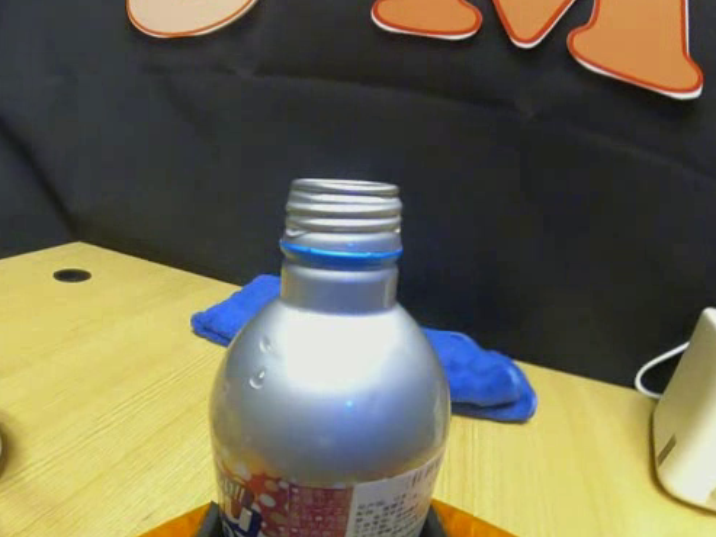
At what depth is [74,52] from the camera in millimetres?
611

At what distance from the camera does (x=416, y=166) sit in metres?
0.510

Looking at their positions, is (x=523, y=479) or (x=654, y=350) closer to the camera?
(x=523, y=479)

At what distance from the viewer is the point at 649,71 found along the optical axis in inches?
14.44

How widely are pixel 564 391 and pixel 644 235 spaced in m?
0.225

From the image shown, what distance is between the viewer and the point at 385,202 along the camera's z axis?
3.83 inches

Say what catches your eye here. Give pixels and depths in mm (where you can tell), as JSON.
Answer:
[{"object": "water bottle", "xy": [327, 412]}, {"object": "wooden table", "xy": [80, 356], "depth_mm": 410}]

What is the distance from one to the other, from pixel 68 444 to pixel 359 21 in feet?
1.816

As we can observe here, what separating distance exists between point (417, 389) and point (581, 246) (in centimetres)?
45.3

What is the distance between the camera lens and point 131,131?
2.052 ft

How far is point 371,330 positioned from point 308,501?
0.145 feet

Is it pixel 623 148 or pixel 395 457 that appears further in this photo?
pixel 623 148

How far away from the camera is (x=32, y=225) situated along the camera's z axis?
2.520 ft

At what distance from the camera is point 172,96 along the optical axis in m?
0.581

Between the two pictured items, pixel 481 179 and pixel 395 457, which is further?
pixel 481 179

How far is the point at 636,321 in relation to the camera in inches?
19.24

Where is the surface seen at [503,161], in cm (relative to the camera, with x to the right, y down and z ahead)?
(15.6, -13.1, 47.5)

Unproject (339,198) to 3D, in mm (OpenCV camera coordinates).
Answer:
(-4, -16, 94)
